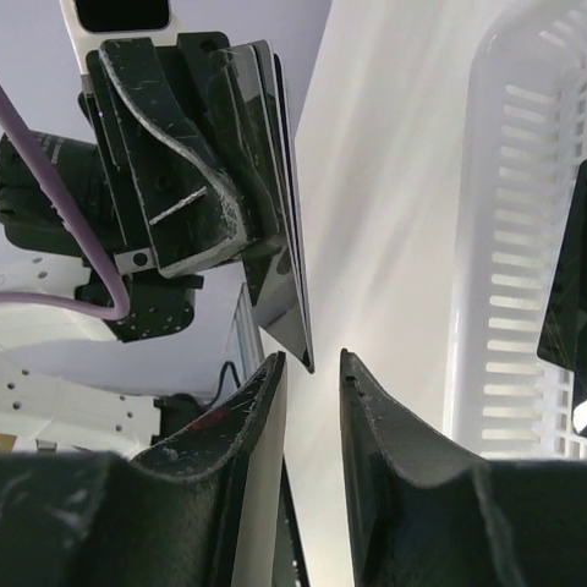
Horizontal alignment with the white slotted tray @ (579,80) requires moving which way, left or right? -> right
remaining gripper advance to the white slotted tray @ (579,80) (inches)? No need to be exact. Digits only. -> 5
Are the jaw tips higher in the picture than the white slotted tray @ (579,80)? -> no
